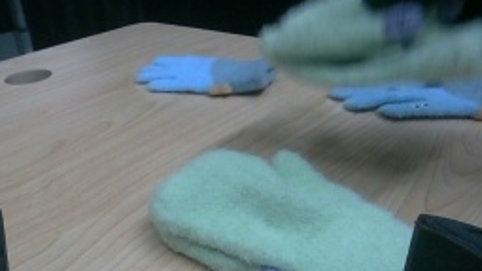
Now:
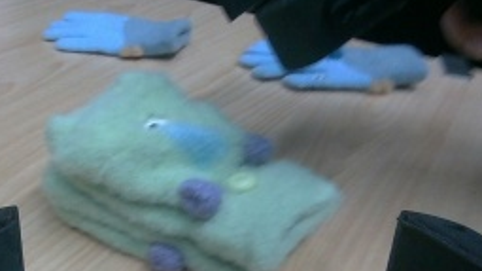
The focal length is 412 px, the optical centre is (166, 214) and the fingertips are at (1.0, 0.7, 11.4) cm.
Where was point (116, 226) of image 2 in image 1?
[224, 251]
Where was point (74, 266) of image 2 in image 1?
out of view
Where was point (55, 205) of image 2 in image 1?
[162, 231]
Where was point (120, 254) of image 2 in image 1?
out of view
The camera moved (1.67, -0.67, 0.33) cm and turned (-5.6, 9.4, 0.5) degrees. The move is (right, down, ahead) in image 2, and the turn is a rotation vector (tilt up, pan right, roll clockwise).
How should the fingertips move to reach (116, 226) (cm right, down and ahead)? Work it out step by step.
Match in image 1: (224, 251)
Lens distortion: small
Without the rotation = (224, 251) rotated by (5.6, -9.4, -0.5) degrees = (156, 210)
Disparity in x = 156 - 116 = 40 px
Pixels from centre = 156 - 166 = -10 px
Depth = (focal length × move right - pixels from centre × move ahead) / disparity = (412 × 1.67 - (-10) × 0.33) / 40 = (688.04 - (-3.3)) / 40 = 691.34 / 40 = 17.3 cm
Right of the camera = (x - centre x) × depth / focal length = (116 - 166) × 17.3 / 412 = -2.1 cm
Down from the camera = (y - centre y) × depth / focal length = (226 - 214) × 17.3 / 412 = 0.5 cm
Offset = (right, down, depth) - fingertips = (-2.1, 0.5, 17.3) - (1.0, 0.7, 11.4) = (-3.1, -0.2, 5.9) cm
Is that point where the fingertips would close? no
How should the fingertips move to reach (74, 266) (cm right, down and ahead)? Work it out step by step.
Match in image 1: out of view, so can't triangulate
Depth ≈ 17.3 cm
Right of the camera = (x - centre x) × depth / focal length = (74 - 166) × 17.3 / 412 = -3.9 cm
Down from the camera = (y - centre y) × depth / focal length = (266 - 214) × 17.3 / 412 = 2.2 cm
Offset = (right, down, depth) - fingertips = (-3.9, 2.2, 17.3) - (1.0, 0.7, 11.4) = (-4.9, 1.5, 5.9) cm
Is that point where the fingertips would close? no
